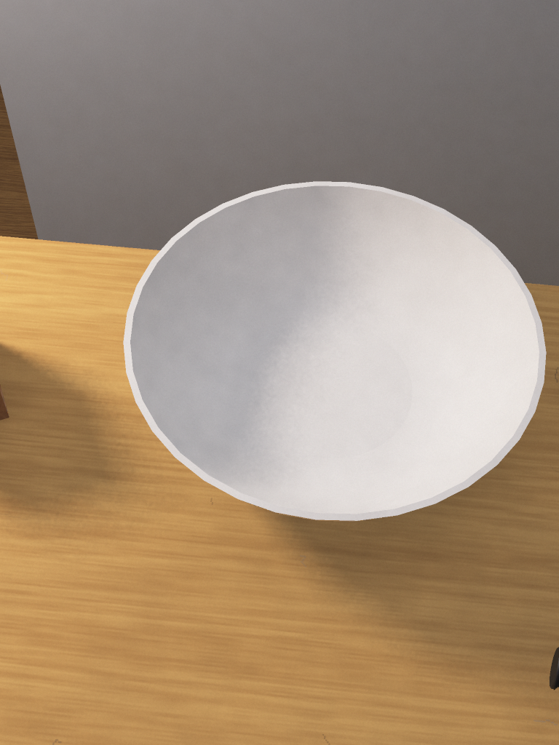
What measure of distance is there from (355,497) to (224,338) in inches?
4.23

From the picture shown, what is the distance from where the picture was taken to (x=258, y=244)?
1.777ft

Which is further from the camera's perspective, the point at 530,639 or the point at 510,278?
the point at 510,278

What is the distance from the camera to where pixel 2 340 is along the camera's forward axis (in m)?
0.539

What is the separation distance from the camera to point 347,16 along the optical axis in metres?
0.865

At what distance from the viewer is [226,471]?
47.2cm

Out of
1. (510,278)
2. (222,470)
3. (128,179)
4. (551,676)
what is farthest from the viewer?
(128,179)

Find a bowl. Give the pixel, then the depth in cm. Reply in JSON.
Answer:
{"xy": [334, 351], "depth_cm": 53.3}

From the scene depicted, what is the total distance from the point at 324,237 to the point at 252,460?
4.90 inches

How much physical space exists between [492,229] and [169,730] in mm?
714

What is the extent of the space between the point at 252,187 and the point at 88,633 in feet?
2.112

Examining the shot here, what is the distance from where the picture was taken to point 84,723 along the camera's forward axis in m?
0.433

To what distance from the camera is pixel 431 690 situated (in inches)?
17.42

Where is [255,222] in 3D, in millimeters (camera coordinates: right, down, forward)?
(-12, -73, 538)

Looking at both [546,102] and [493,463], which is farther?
[546,102]

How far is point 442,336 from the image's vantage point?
0.530 metres

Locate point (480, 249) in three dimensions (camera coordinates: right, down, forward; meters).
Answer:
(0.095, -0.058, 0.519)

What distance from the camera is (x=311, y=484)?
1.592ft
